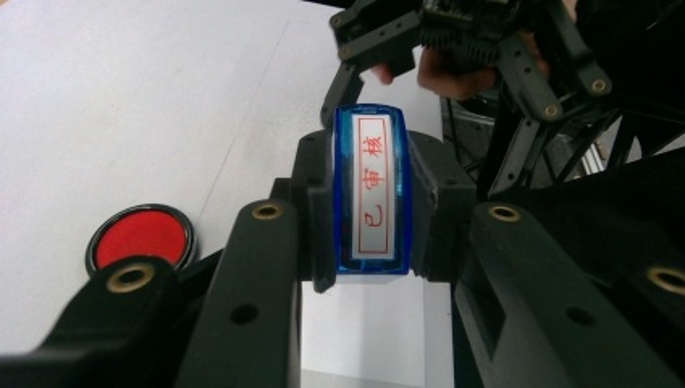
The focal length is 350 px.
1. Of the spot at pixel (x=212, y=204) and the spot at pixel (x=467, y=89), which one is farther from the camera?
the spot at pixel (x=212, y=204)
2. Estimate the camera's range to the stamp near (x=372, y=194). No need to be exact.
10 cm
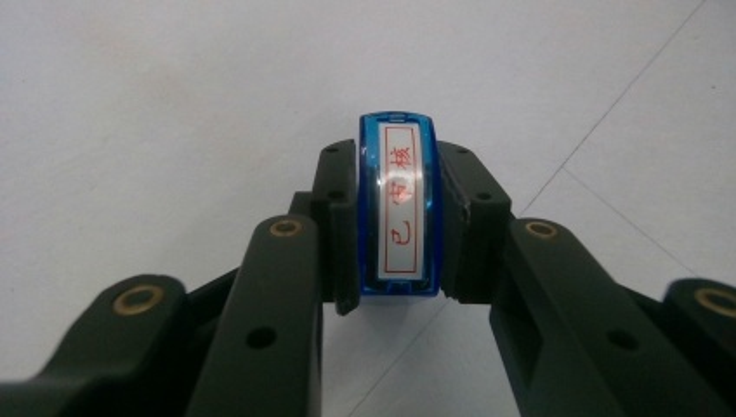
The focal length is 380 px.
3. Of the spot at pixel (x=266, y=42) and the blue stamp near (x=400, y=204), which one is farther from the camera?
the spot at pixel (x=266, y=42)
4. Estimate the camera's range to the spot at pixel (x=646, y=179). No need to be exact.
15 cm
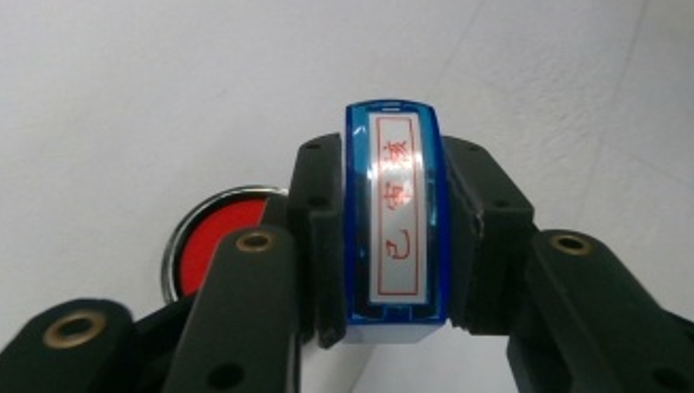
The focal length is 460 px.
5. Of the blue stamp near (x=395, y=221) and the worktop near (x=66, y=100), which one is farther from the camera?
the worktop
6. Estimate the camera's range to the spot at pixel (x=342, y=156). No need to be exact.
11 cm
